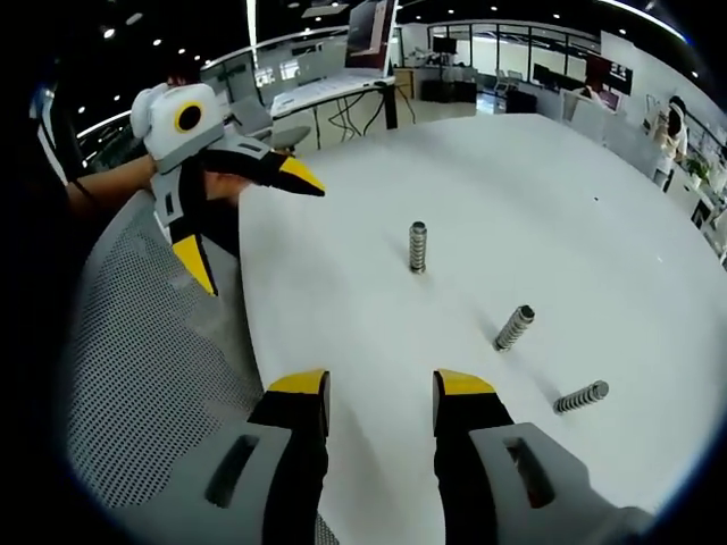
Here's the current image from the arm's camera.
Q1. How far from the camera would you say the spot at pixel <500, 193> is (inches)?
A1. 13.0 inches from the camera.

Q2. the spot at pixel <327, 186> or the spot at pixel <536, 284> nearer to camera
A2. The spot at pixel <536, 284>.

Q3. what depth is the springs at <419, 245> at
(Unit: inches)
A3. Maybe 8.8 inches.

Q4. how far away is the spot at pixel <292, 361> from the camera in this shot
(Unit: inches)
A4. The depth is 7.8 inches.

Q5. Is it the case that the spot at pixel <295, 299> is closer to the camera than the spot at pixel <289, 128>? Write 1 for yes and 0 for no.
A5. 1

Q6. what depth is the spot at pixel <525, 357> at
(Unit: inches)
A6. 6.7 inches from the camera.

